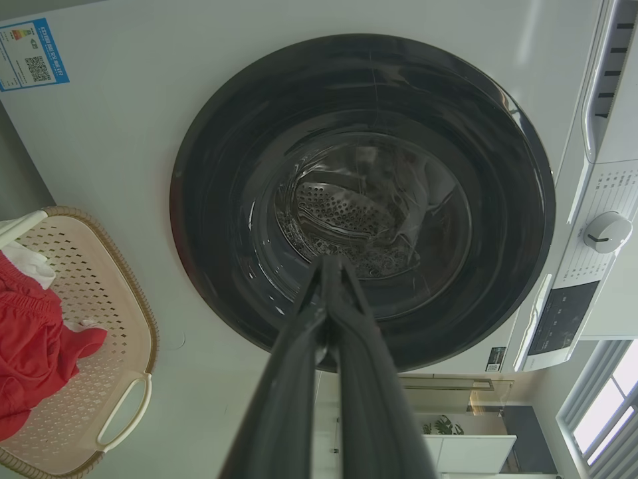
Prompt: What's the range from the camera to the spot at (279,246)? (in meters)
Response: Roughly 0.504 m.

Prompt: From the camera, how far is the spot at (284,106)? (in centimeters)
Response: Close to 36.9 cm.

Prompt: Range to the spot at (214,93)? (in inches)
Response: I'd estimate 14.2 in.

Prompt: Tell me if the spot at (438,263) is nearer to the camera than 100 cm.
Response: yes

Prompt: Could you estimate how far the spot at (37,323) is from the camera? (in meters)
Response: It's roughly 0.396 m from the lens.

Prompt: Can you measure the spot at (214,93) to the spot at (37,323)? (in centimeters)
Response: Close to 36.2 cm.

